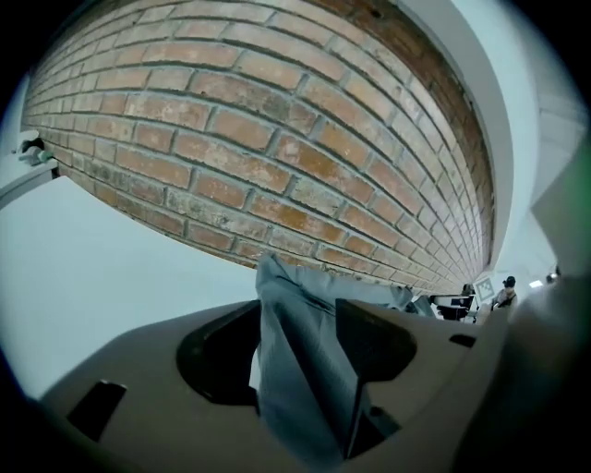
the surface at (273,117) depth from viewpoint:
0.19 m
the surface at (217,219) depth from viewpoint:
0.27 m
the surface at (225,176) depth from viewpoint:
0.23 m
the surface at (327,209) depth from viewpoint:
0.30 m
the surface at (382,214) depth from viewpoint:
0.32 m
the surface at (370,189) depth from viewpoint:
0.28 m
